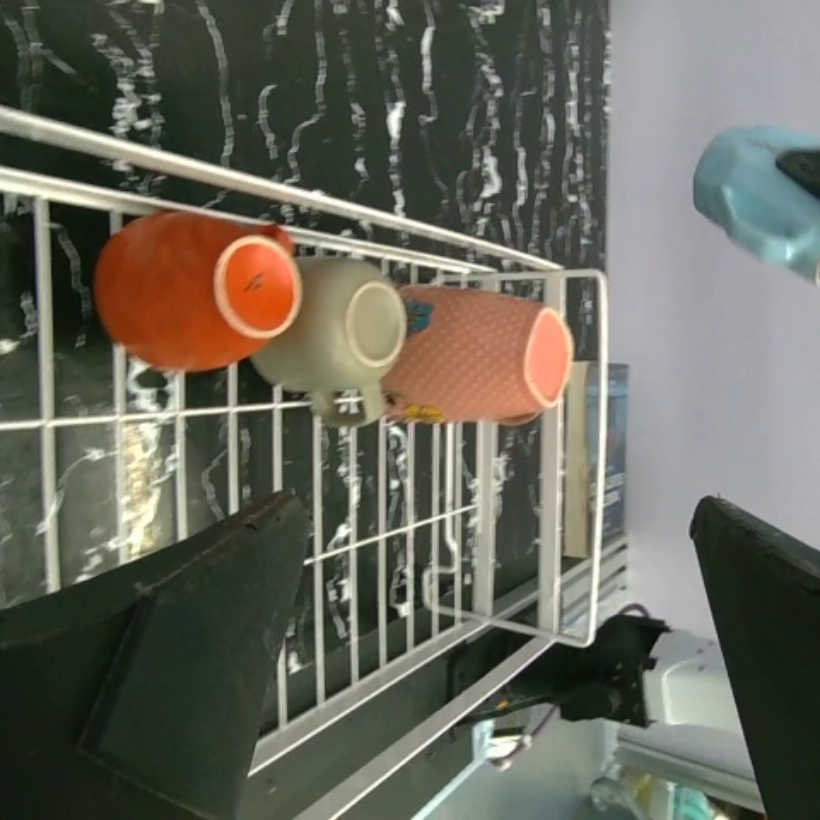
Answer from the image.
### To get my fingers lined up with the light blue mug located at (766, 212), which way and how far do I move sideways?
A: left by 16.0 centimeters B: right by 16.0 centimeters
B

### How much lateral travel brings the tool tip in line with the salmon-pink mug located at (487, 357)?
Left by 1.1 centimeters

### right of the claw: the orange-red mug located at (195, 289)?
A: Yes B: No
B

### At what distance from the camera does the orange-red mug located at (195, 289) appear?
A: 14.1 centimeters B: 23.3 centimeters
B

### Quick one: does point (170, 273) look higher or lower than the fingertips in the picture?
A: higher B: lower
A

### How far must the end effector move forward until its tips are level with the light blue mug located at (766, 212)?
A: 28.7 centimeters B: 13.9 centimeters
A

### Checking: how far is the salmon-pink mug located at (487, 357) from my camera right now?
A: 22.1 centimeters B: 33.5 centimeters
B

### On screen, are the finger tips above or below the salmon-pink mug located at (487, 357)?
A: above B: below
B

